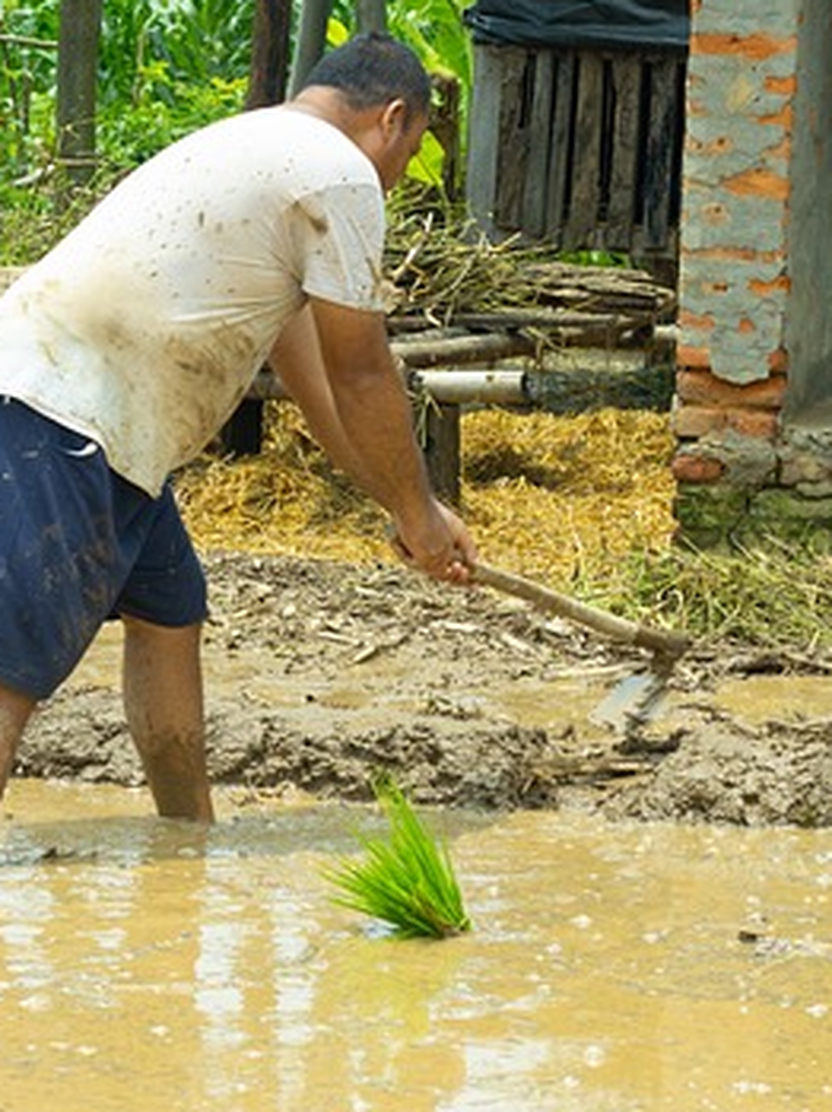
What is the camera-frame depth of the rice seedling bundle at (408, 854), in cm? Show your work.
Opposite edges: (342, 861), (466, 932)
Real span across the line of sight ≈ 25.2 cm
Apparent span = sqrt((466 - 342)^2 + (932 - 861)^2) = 143 px
Focal length ≈ 2890 px
Distance from the camera = focal length * real span / apparent span = 2890 * 25.2 / 143 = 509.3 cm
